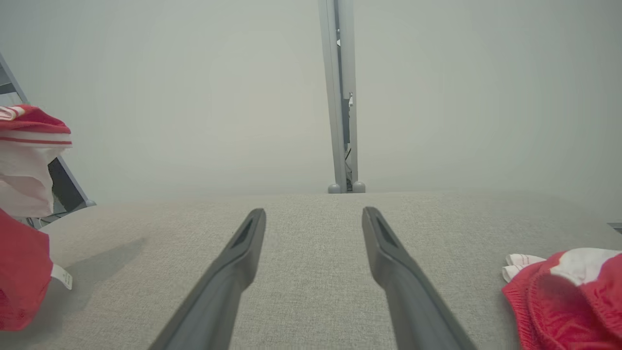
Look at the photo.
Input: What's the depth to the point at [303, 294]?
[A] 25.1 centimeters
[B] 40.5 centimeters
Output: [A]
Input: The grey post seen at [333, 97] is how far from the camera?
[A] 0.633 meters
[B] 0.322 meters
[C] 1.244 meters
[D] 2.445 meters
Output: [A]
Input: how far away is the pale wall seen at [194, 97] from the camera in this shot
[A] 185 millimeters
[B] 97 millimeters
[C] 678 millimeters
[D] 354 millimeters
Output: [C]
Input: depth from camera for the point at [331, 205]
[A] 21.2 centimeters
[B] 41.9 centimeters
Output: [B]
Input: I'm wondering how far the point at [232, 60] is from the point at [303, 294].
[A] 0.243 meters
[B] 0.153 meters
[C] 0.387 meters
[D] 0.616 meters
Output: [D]
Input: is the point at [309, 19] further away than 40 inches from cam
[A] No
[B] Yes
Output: [A]
